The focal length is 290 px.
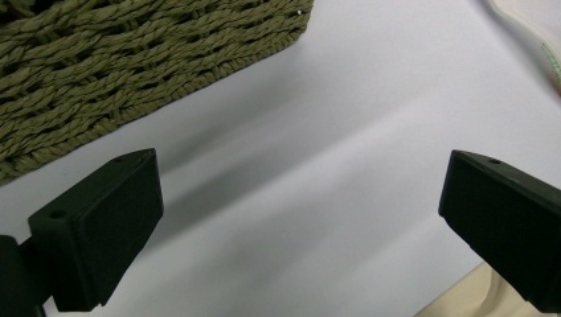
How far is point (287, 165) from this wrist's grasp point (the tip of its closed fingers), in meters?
0.034

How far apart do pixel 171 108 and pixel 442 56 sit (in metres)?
0.161

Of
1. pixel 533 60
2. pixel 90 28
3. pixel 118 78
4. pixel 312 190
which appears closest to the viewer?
pixel 90 28

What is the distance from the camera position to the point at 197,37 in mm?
118

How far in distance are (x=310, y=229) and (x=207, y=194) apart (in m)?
0.052

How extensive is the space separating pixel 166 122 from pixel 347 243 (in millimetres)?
107

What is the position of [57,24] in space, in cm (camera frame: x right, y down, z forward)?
(-6.6, -4.0, 8.4)

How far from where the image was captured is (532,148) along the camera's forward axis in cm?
16.2

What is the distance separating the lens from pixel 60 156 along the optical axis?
12.9 cm

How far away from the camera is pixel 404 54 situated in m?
0.170

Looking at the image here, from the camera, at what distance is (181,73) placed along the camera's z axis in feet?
0.424

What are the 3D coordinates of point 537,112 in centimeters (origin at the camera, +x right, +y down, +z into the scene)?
(15.2, -2.7, 16.8)

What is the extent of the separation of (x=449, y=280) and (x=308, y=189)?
0.081m

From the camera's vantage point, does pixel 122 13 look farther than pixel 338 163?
No

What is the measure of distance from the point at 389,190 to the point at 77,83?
14.5cm

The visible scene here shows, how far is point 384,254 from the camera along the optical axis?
0.139 metres

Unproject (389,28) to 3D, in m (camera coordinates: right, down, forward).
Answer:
(0.066, -0.079, 0.174)

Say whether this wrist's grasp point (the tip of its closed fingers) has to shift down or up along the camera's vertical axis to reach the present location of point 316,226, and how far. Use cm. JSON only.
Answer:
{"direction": "down", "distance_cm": 3.1}

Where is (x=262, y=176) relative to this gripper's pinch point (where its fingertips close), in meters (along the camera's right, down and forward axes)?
(-0.019, 0.007, 0.030)

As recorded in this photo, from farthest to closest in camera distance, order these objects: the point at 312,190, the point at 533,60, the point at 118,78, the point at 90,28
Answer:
the point at 533,60 → the point at 312,190 → the point at 118,78 → the point at 90,28

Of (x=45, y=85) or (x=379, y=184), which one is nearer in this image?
(x=45, y=85)

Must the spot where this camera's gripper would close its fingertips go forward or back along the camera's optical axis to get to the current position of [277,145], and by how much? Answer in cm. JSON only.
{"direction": "forward", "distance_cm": 3.5}

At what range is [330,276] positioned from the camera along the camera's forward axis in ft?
0.438

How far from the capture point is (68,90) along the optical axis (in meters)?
0.105

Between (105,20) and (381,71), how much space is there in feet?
0.448

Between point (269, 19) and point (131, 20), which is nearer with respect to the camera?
point (131, 20)

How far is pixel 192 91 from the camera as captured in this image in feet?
0.475
